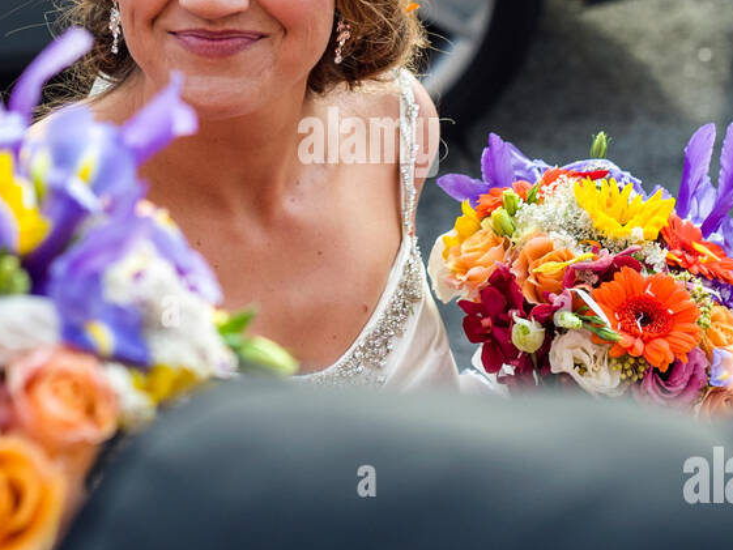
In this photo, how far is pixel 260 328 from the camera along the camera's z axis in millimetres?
2548

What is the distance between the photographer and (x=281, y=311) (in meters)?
2.57

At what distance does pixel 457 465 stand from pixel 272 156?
1826 mm

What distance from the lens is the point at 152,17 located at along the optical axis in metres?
2.38

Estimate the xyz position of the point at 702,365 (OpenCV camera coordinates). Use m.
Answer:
(0.36, 0.10, 1.94)

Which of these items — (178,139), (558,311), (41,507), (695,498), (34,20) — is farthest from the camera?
(34,20)

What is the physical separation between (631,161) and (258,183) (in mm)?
1836

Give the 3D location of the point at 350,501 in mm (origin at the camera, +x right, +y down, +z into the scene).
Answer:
(-7, 101, 803)

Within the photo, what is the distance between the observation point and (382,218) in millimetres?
2758

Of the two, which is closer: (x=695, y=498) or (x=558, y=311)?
(x=695, y=498)

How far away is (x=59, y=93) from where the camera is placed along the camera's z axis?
2.93m

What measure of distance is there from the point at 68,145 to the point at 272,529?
55 centimetres

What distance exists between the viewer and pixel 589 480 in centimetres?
80

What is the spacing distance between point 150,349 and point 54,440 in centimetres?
10

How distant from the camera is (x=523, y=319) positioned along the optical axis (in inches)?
79.1

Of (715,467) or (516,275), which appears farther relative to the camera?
(516,275)

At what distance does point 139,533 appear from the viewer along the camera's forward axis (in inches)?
31.4

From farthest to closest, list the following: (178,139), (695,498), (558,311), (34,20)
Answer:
(34,20), (178,139), (558,311), (695,498)

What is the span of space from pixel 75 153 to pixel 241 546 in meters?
0.54

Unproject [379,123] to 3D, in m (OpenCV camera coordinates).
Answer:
(0.02, -0.24, 2.82)

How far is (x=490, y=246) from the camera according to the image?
2088mm

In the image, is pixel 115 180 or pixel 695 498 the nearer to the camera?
pixel 695 498

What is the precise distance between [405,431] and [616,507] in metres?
0.10
